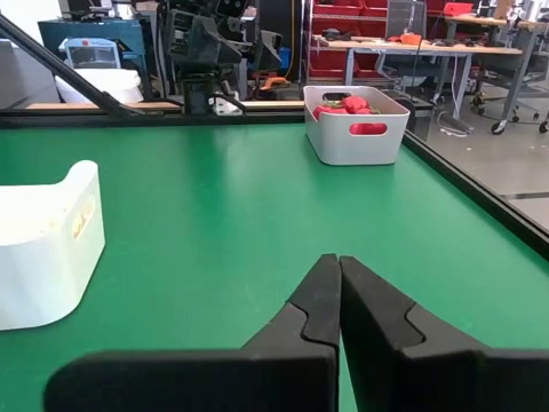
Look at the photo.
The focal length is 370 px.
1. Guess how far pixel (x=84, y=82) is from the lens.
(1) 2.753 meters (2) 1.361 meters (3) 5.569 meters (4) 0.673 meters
4
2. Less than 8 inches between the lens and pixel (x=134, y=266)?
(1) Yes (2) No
2
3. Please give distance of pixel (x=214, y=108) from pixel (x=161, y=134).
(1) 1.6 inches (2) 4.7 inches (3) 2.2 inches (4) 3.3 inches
2
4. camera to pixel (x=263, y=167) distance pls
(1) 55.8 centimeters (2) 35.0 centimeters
1
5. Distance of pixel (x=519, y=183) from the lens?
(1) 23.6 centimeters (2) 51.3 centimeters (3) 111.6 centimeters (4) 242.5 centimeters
4
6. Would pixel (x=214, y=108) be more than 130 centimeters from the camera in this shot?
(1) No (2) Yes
1
